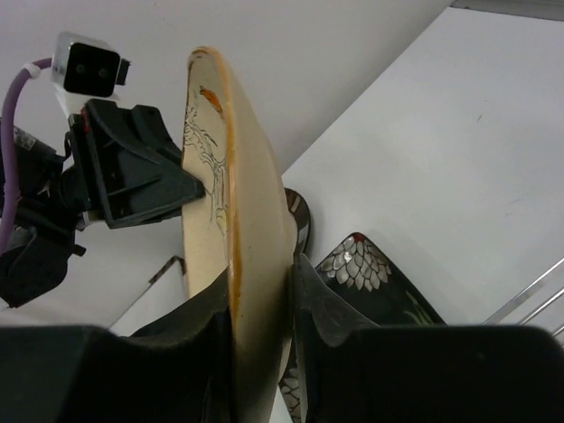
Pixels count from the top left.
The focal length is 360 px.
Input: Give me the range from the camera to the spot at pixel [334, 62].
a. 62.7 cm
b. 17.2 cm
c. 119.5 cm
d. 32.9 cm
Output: a. 62.7 cm
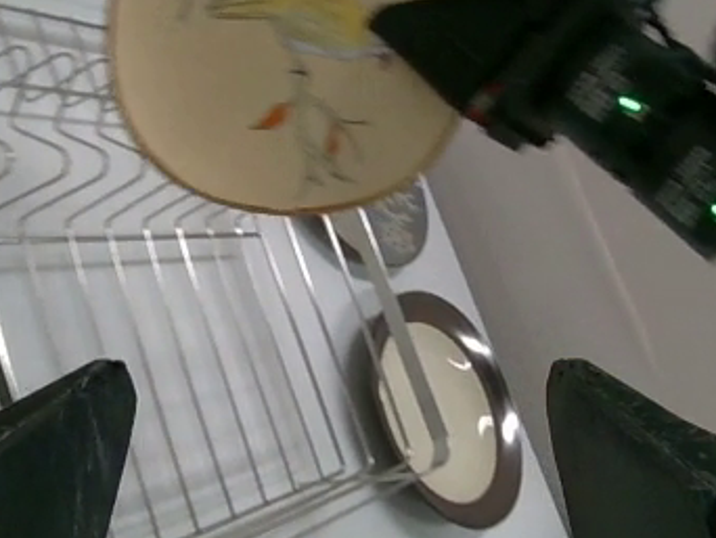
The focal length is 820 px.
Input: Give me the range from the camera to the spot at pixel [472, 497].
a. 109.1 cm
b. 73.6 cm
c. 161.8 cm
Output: b. 73.6 cm
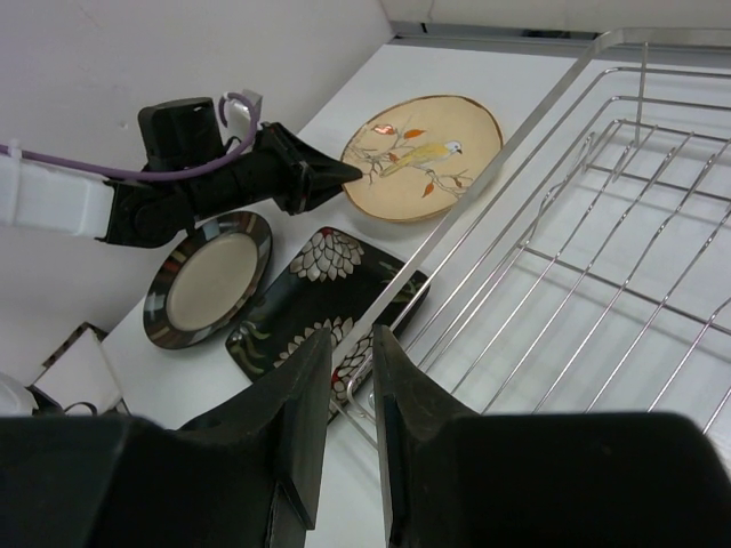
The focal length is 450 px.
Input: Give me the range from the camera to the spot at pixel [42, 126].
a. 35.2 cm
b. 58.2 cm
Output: b. 58.2 cm
